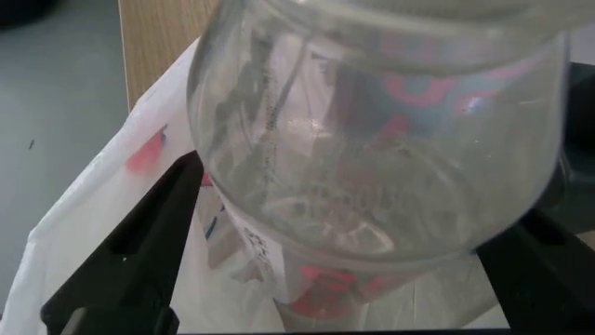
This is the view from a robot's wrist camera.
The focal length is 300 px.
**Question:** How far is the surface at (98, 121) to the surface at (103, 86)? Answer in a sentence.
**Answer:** I'd say 5.6 inches.

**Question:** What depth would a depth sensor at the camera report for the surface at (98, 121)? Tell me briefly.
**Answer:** 40.7 inches or so.

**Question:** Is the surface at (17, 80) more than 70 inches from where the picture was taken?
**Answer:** No

